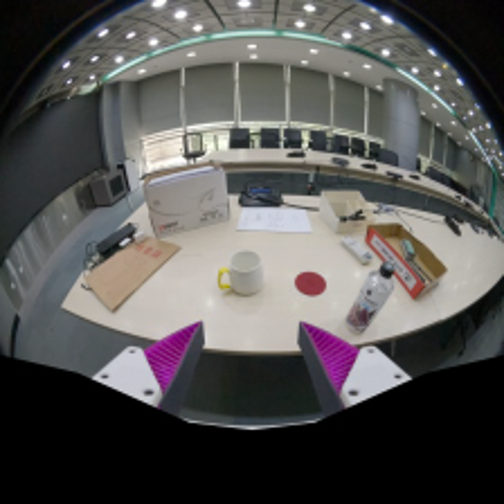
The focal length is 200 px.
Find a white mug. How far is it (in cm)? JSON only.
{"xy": [239, 273], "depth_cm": 46.2}
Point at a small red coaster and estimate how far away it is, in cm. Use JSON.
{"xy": [311, 284], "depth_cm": 52.9}
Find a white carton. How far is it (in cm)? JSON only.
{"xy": [196, 196], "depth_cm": 70.1}
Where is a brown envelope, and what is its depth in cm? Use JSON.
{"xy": [113, 280], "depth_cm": 53.2}
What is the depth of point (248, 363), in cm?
109.7
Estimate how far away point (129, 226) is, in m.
0.752
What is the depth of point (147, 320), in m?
0.431
